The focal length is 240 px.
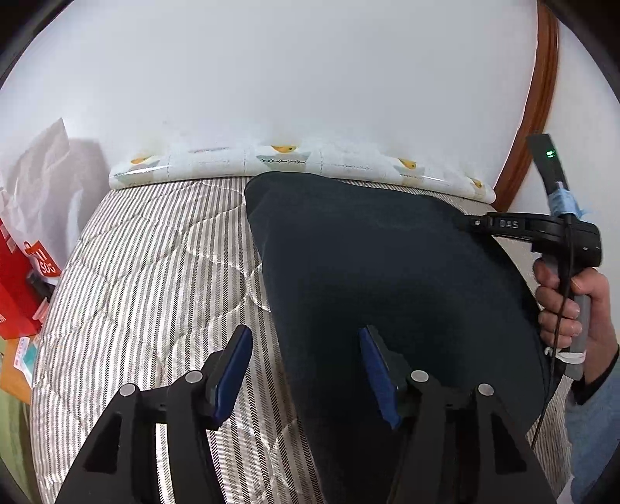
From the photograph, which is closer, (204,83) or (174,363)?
(174,363)

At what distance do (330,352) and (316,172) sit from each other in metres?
0.319

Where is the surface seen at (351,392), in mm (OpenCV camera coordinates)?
(24, 67, 113)

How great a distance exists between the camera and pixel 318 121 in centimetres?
34.5

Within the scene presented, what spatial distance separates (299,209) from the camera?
0.230 metres

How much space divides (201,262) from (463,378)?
0.828 ft

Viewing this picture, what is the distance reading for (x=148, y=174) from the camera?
295mm

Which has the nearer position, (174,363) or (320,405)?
(320,405)

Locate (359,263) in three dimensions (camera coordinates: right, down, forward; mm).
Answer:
(40, -2, 181)

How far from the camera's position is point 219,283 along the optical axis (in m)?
0.218

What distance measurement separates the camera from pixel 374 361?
3.68 inches

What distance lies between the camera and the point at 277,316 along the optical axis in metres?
0.157

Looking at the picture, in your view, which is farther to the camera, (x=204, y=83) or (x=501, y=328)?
(x=204, y=83)

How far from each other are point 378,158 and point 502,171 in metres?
0.441

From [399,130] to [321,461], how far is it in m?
0.475

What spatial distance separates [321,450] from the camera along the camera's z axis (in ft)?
0.306

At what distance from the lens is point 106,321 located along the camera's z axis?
0.167m
